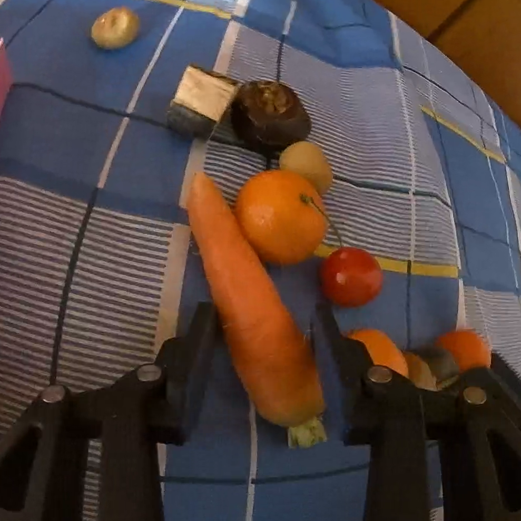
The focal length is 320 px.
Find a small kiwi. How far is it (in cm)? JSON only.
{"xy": [307, 165], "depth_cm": 14.9}
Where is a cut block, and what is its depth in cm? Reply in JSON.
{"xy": [199, 104], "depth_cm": 13.3}
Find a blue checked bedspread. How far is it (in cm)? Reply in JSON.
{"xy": [370, 81], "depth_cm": 21.6}
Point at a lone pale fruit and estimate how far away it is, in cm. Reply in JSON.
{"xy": [115, 27], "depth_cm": 13.9}
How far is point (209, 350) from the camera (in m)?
0.100
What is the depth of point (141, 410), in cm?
6.4
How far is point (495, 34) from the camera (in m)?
0.298
